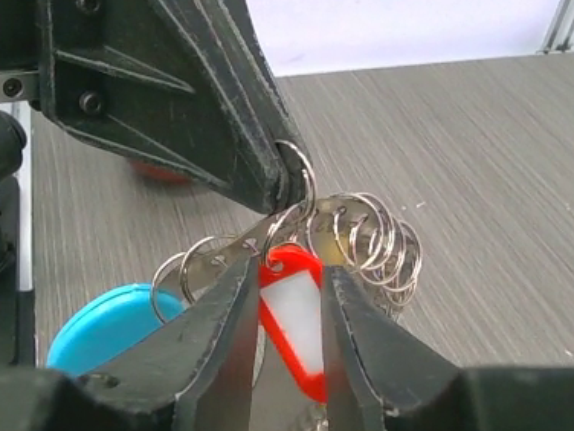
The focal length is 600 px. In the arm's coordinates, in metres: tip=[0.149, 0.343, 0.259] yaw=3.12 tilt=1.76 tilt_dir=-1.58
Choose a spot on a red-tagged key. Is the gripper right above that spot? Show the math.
Red-tagged key: pixel (292, 271)
Where the gripper would land: (284, 295)
Gap right in the picture ≈ 0.002 m
Gap up in the picture ≈ 0.006 m
Picture right, in the arm's axes = (cos(yaw), sin(yaw)) = (cos(3.12), sin(3.12)) = (-1.000, 0.022)
Picture up, in the arm's axes = (-sin(yaw), cos(yaw)) = (-0.022, -1.000)
Move = gap right · picture right + gap up · picture up = 0.002 · (-1.000, 0.022) + 0.006 · (-0.022, -1.000) = (-0.002, -0.006) m
New position = tip + move = (0.149, 0.343) + (-0.002, -0.006) = (0.147, 0.337) m
Distance to move = √((-0.002)² + (-0.006)²) = 0.006 m
Lined up (within 0.02 m)? 0.006 < 0.02, so yes
